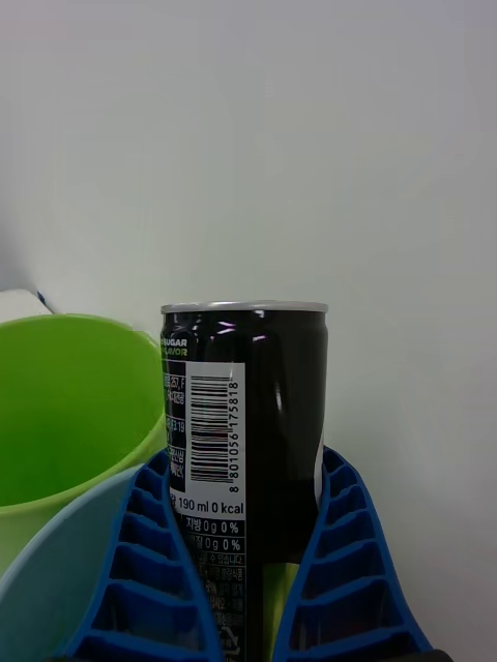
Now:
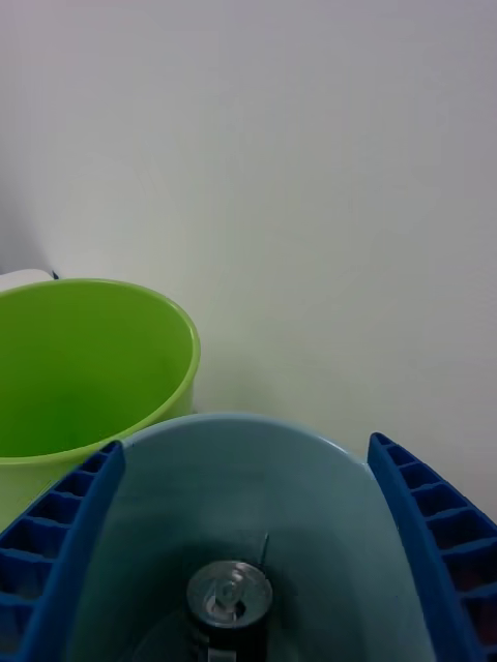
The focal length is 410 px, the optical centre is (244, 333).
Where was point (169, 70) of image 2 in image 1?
[149, 107]
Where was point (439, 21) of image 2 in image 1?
[398, 81]
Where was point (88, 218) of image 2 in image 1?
[73, 243]
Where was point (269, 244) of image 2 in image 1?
[247, 277]
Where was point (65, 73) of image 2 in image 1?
[50, 104]
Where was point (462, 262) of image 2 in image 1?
[428, 304]
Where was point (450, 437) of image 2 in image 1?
[422, 469]
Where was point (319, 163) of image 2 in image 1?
[292, 204]
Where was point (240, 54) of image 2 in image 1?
[216, 97]
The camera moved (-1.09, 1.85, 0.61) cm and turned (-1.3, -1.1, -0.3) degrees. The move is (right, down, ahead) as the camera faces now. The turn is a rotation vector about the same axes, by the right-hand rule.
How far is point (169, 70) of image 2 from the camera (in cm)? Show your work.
Same point in image 1: (149, 107)
Lens distortion: too large to triangulate
Estimated depth ≈ 34.7 cm
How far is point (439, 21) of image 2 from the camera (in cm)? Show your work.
Same point in image 1: (398, 81)
Lens distortion: too large to triangulate
Estimated depth ≈ 19.8 cm
